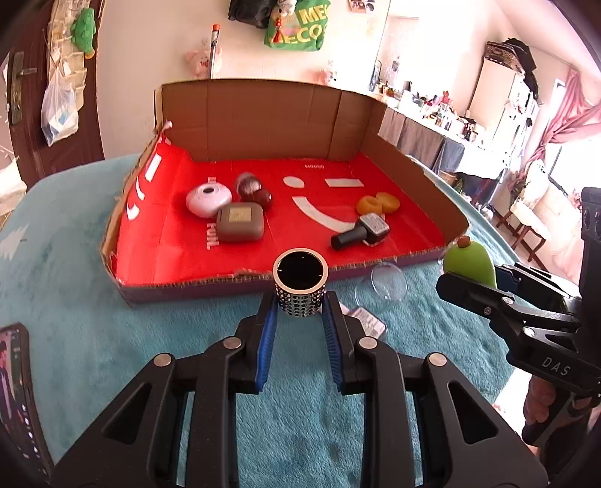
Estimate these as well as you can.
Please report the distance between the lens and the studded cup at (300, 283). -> 123 millimeters or so.
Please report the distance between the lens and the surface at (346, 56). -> 1125 millimeters or so.
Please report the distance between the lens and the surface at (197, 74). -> 890 millimeters or so.
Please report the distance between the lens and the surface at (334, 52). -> 1085 millimeters or so.
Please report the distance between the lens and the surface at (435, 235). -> 270 millimeters or so.
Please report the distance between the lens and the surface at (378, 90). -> 1367 millimeters or so.
